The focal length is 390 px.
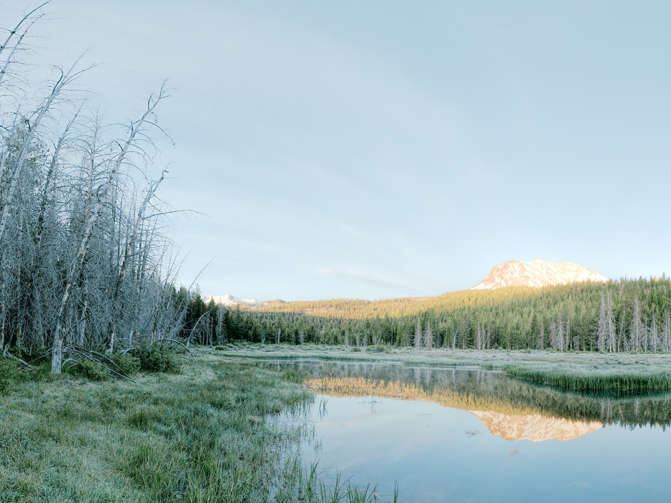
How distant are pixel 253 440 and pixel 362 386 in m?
15.1

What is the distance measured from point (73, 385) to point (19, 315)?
17.8ft

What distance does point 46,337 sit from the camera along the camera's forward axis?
63.2 feet

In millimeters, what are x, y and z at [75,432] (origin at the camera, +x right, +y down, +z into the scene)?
(-5196, 3627, 7976)

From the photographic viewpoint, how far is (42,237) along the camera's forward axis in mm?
16919

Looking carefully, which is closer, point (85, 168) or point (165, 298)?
point (85, 168)

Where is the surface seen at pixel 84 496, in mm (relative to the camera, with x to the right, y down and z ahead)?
(-3411, 3341, 5432)

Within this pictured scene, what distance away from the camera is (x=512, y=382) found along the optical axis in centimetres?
2735

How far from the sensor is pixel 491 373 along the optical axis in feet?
114

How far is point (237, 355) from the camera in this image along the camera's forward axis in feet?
175

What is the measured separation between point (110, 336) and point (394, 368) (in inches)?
1135

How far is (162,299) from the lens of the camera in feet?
108

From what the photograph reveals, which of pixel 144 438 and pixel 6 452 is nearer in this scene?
pixel 6 452

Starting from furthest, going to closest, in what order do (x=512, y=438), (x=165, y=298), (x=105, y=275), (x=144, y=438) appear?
(x=165, y=298), (x=105, y=275), (x=512, y=438), (x=144, y=438)

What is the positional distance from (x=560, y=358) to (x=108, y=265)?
56.7 metres

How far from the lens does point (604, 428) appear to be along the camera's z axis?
14231 mm

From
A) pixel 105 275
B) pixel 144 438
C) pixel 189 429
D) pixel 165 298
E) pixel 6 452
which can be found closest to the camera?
pixel 6 452

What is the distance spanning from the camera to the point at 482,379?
2994 cm

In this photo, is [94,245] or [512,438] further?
[94,245]

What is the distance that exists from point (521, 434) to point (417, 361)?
37.8 metres

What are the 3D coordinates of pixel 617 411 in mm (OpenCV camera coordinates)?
(12799, 7277, 17350)

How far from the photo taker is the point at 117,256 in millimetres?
23548

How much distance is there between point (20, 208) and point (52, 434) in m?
9.32
